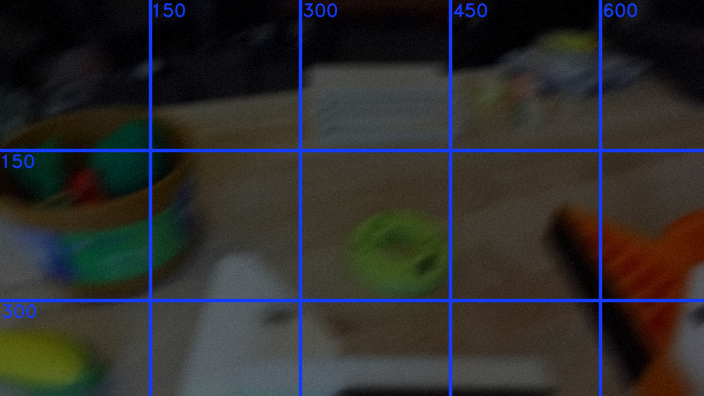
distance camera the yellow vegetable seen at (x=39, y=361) Roughly 27.4 cm
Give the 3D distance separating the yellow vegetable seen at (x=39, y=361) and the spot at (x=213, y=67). Roughly 285.2 cm
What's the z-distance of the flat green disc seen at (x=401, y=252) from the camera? Roughly 40.6 cm
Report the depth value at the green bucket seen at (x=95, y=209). Roughly 28.2 cm
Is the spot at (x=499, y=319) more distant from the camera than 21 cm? Yes
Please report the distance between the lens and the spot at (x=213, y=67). Roughly 287.9 cm
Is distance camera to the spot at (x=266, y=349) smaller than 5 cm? No
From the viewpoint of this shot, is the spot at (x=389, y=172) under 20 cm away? No
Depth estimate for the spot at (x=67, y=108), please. Roughly 223.8 cm
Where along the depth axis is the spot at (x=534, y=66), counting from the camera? Roughly 70.9 cm
